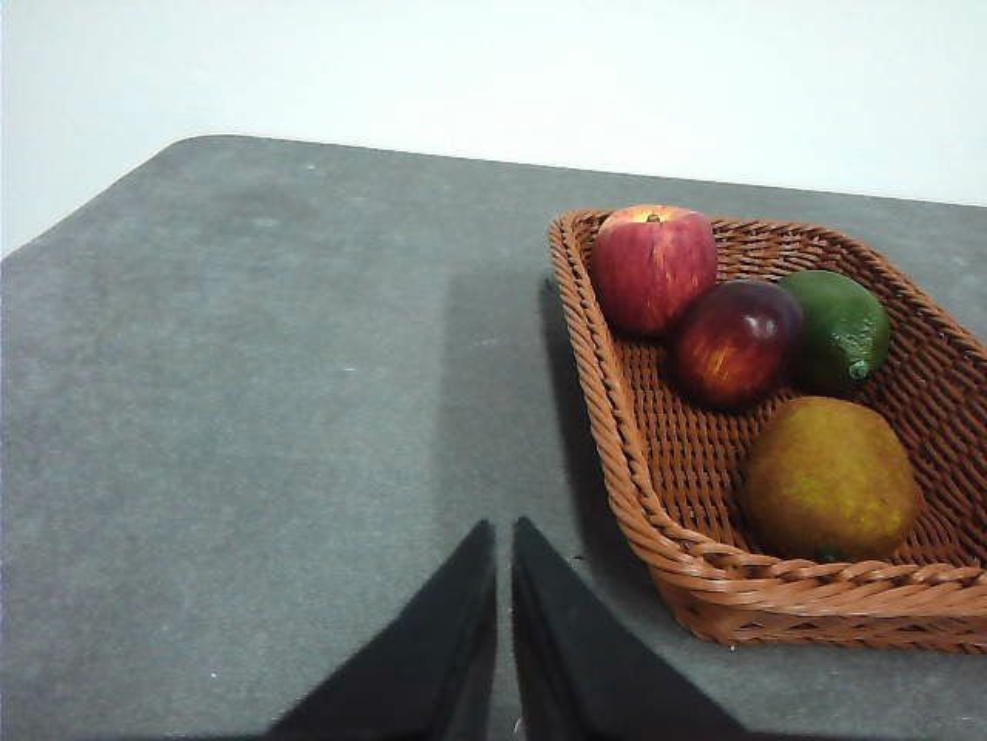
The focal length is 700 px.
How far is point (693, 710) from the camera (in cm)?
6.9
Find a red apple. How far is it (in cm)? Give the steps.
Pixel: (654, 266)
Edge pixels: (653, 206), (653, 335)
Apparent size = 335 - 206 = 129 px
True size: about 7.2 cm
Distance from the camera = focal length * true size / apparent size = 700 * 7.2 / 129 = 39.1 cm
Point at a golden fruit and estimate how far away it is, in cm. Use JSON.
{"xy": [827, 477], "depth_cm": 25.0}
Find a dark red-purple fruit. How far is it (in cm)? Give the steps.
Pixel: (736, 338)
Edge pixels: (692, 397), (783, 288)
Apparent size = sqrt((783 - 692)^2 + (397 - 288)^2) = 142 px
True size: about 6.8 cm
Distance from the camera = focal length * true size / apparent size = 700 * 6.8 / 142 = 33.5 cm
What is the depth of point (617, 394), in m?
0.26
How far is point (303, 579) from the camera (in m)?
0.25
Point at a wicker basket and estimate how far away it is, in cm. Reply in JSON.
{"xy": [603, 386], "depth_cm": 27.0}
